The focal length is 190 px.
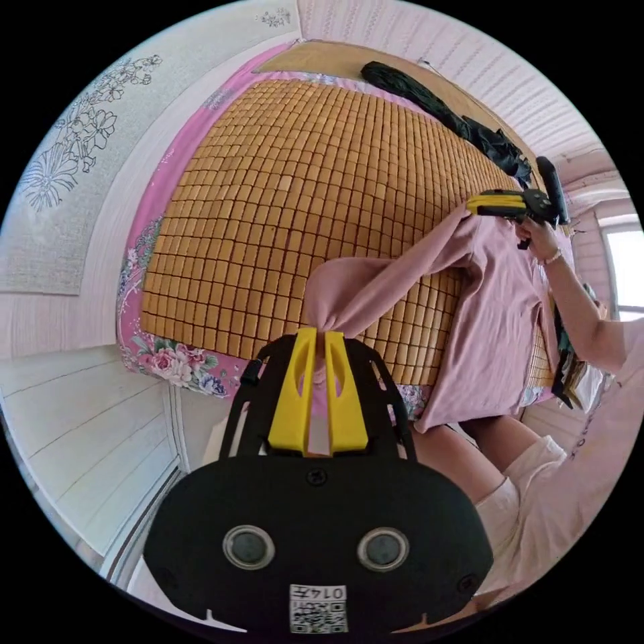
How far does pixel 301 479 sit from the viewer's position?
0.147 ft

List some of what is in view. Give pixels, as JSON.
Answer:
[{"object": "bamboo mat", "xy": [303, 200]}, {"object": "black garment", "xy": [457, 119]}, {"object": "pink long sleeve", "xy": [496, 314]}, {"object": "bed", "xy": [181, 361]}]

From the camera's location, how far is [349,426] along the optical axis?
66mm

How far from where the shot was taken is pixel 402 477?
44 millimetres

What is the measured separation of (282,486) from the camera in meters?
0.043

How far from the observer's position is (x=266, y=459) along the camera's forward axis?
0.163 feet

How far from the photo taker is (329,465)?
4.9cm
